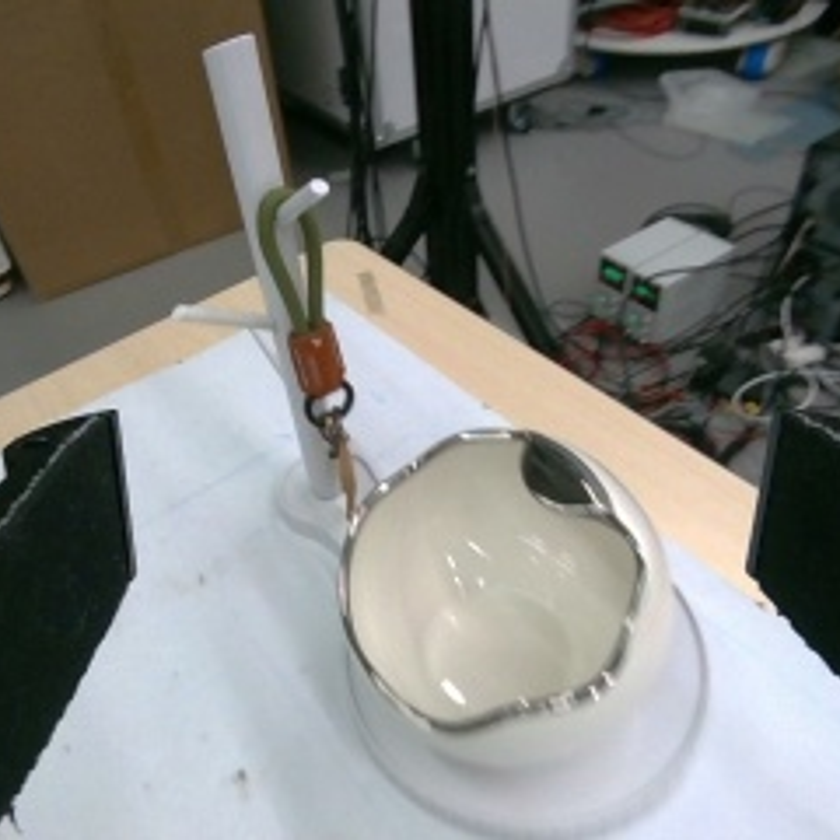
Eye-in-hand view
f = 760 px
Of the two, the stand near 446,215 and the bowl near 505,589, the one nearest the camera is the bowl.
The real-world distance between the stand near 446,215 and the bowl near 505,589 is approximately 47.0 inches.
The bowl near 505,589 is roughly 4.9 inches across.
